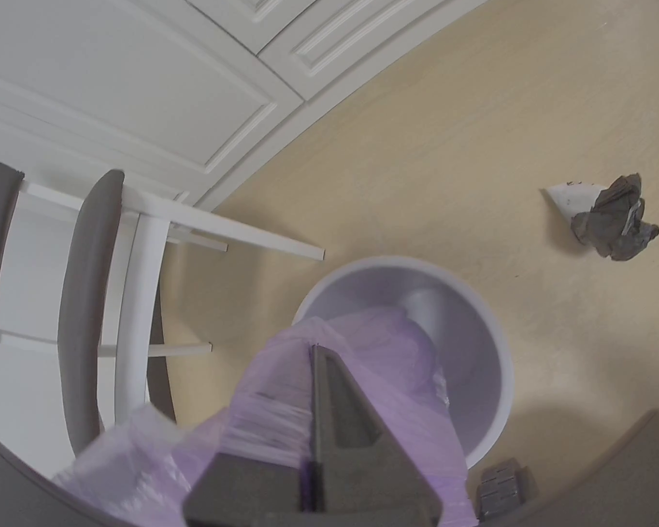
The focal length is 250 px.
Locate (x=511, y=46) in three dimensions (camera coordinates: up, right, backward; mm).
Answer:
(447, 417, -352)

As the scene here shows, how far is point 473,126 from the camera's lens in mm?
407

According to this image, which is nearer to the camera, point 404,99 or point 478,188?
point 478,188

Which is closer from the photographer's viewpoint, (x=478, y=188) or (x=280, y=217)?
(x=478, y=188)

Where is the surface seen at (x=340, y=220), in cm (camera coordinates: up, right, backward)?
(9.3, 2.6, -54.9)

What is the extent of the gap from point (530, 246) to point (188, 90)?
71.7 cm

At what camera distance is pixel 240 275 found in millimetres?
705

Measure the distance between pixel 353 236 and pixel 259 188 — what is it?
36.8 centimetres

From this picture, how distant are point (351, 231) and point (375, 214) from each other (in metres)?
0.061

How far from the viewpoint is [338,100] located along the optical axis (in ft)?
1.892

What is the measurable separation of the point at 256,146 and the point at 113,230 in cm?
52.8

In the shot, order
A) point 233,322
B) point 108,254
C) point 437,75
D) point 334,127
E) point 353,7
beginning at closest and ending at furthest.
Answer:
point 108,254
point 353,7
point 437,75
point 334,127
point 233,322

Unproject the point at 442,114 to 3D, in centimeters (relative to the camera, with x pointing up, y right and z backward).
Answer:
(29.9, 24.3, -44.1)

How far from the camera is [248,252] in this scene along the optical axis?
2.305 feet

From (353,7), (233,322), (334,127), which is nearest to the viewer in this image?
(353,7)

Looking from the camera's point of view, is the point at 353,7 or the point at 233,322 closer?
the point at 353,7

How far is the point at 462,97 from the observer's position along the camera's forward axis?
16.46 inches

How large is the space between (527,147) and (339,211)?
15.70 inches

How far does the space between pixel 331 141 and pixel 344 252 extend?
292mm

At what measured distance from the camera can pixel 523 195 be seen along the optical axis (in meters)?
0.358

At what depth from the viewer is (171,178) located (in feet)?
2.028

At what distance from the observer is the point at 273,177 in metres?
0.690

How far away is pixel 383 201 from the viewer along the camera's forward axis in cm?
49.9
